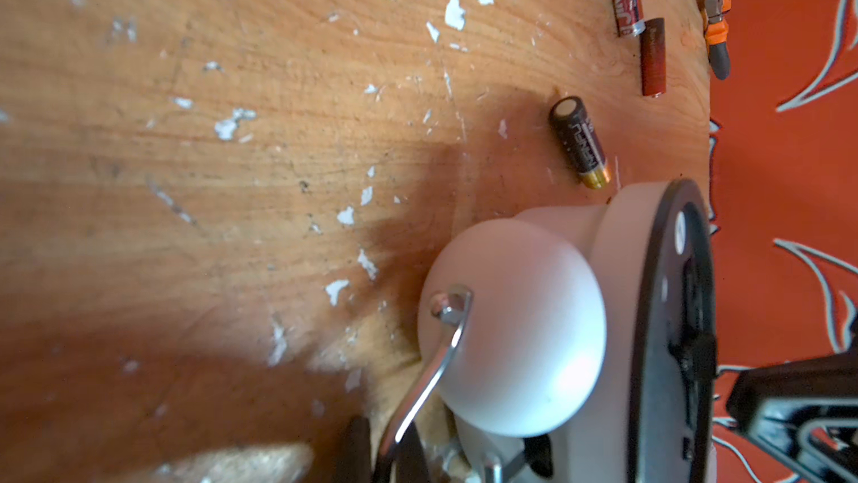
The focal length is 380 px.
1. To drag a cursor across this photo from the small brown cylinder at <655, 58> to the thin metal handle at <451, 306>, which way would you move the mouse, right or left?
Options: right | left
left
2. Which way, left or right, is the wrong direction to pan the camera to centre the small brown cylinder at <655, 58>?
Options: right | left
left
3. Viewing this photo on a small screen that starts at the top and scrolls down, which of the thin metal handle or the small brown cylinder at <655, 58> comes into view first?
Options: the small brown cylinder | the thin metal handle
the small brown cylinder
